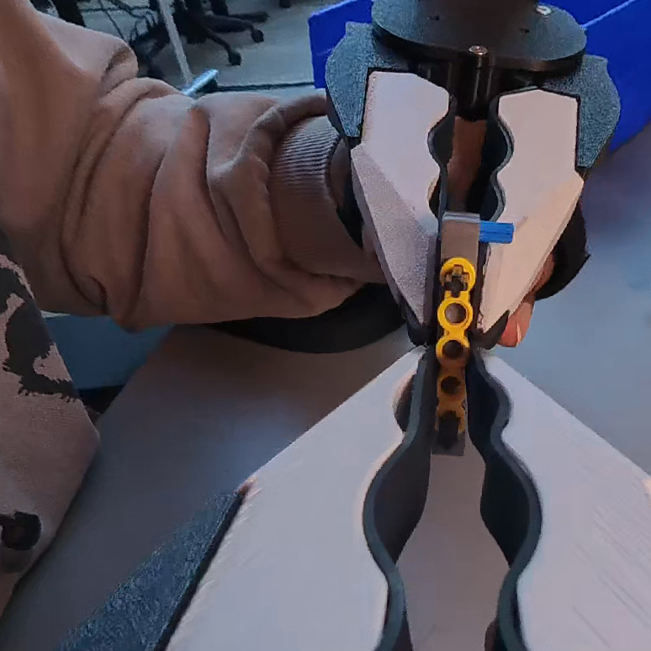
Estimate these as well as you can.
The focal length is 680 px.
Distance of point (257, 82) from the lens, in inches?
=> 134.9 in.
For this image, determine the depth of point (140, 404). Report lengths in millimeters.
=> I'd estimate 364 mm.
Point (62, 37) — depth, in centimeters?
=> About 38.7 cm.
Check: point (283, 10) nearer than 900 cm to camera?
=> Yes.
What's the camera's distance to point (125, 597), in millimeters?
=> 81 mm or so.
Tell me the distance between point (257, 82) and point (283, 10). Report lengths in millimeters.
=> About 1263 mm.
